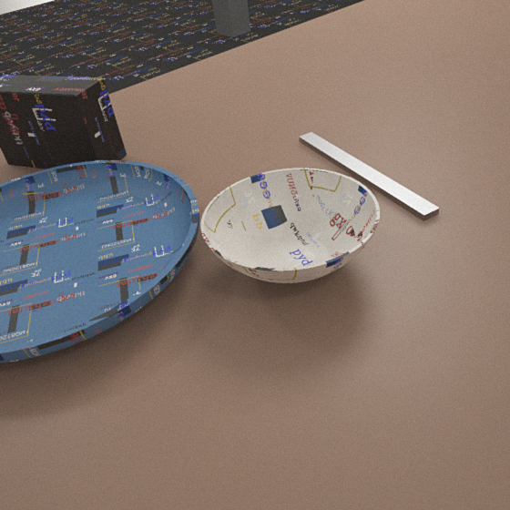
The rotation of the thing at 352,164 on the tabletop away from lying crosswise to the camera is 61°.
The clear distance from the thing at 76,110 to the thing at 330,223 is 0.136 m.
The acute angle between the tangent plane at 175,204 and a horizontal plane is 33°.
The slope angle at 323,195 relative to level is 52°.
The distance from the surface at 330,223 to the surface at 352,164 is 0.077 m.
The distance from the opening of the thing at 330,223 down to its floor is 0.029 m.
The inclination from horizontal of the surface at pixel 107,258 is 0°.
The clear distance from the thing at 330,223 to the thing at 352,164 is 0.042 m.
